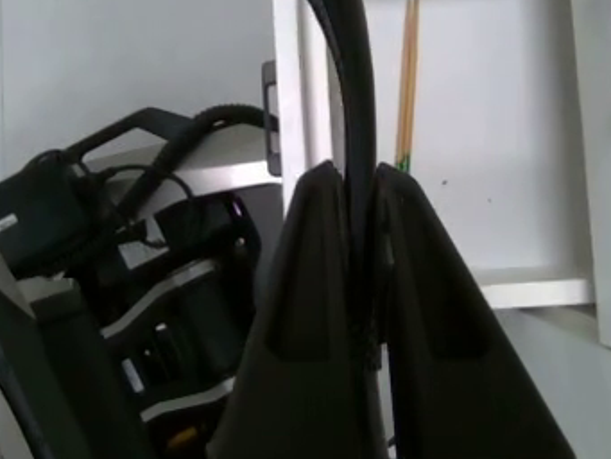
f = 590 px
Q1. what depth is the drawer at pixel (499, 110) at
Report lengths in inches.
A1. 22.1 inches.

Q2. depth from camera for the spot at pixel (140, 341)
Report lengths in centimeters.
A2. 73.4 centimeters.

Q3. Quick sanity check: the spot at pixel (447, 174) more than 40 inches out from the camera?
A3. Nope.

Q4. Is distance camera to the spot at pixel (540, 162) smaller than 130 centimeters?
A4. Yep.

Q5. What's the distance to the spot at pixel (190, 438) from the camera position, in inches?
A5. 34.0 inches.

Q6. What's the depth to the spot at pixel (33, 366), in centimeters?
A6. 26.7 centimeters.

